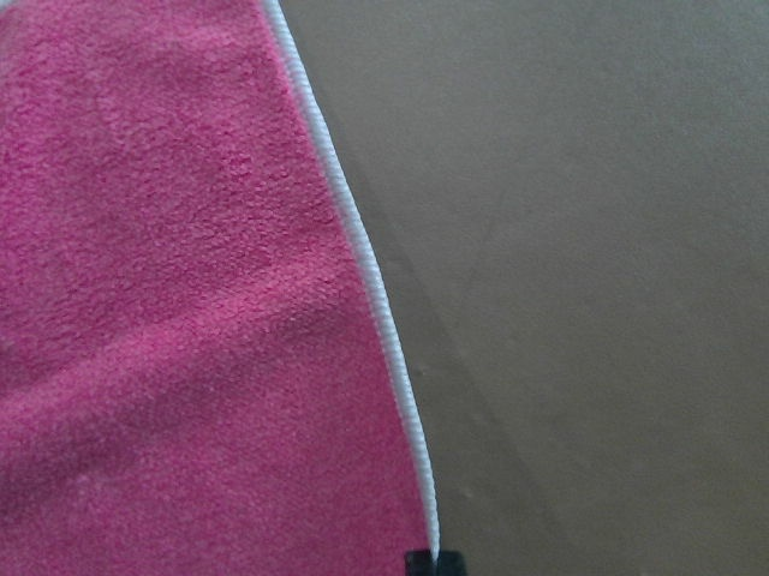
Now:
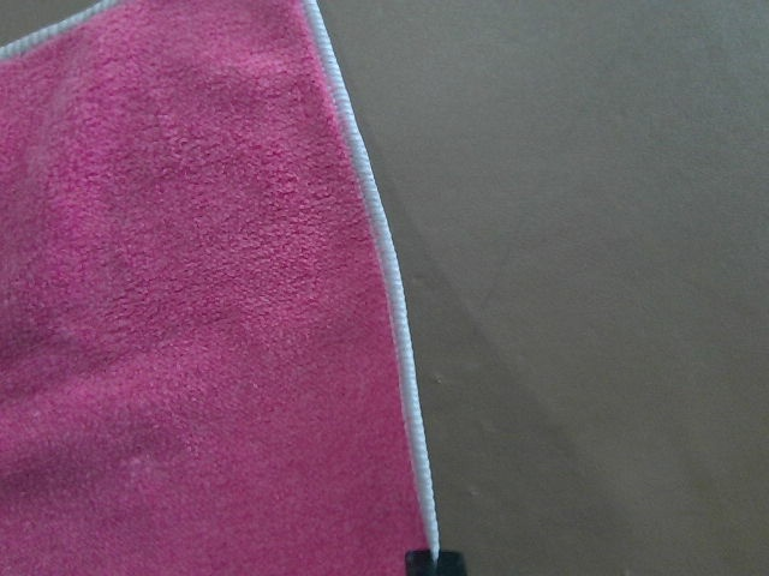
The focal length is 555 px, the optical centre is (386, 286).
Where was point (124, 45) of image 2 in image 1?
[57, 24]
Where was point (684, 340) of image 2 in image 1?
[688, 311]
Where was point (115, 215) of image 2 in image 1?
[54, 210]
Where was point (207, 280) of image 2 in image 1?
[157, 275]
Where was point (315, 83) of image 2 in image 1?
[267, 54]
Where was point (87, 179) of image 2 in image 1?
[21, 172]
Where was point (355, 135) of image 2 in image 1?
[312, 108]
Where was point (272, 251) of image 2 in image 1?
[227, 239]
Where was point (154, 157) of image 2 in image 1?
[94, 144]
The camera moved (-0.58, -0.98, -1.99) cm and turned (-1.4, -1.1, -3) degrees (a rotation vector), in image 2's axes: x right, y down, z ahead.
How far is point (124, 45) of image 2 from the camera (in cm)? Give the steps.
In image 1: (57, 24)
Lens distortion: small
Without the rotation = (57, 24) rotated by (1.4, 1.1, 3) degrees = (82, -6)
Parallax in y = -6 − 45 = -51 px
Pixels from centre = -6 − 286 = -292 px
Depth = (focal length × move down − pixels from centre × move ahead) / parallax = (555 × (-0.98) − (-292) × (-1.99)) / (-51) = (-543.9 − 581.08) / (-51) = -1124.98 / (-51) = 22.1 cm
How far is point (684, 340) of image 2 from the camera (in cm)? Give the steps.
In image 1: (688, 311)
Lens distortion: small
Without the rotation = (688, 311) rotated by (1.4, 1.1, 3) degrees = (700, 314)
Parallax in y = 314 − 340 = -26 px
Pixels from centre = 314 − 286 = 28 px
Depth = (focal length × move down − pixels from centre × move ahead) / parallax = (555 × (-0.98) − 28 × (-1.99)) / (-26) = (-543.9 − (-55.72)) / (-26) = -488.18 / (-26) = 18.8 cm
